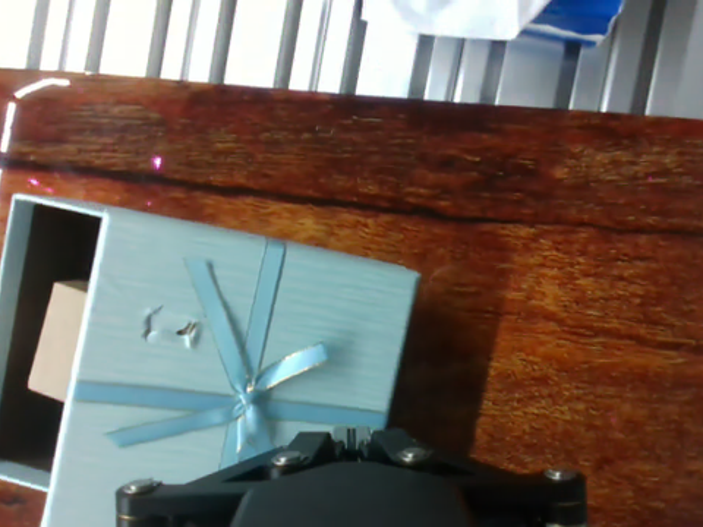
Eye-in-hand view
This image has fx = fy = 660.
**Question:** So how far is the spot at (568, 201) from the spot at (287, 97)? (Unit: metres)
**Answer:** 0.171

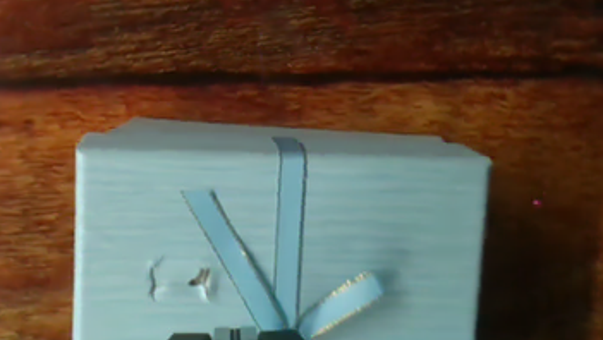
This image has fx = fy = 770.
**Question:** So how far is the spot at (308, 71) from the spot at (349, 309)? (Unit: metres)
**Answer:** 0.123

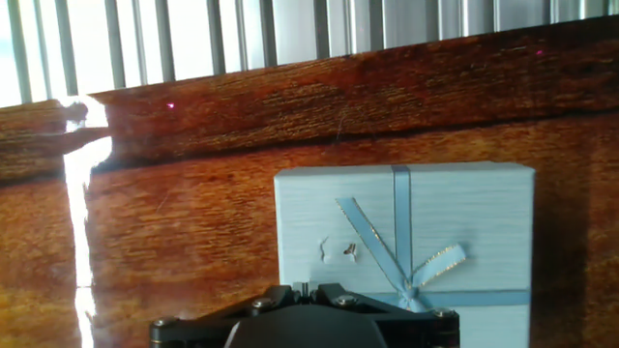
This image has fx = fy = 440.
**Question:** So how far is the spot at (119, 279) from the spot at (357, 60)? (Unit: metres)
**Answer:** 0.260

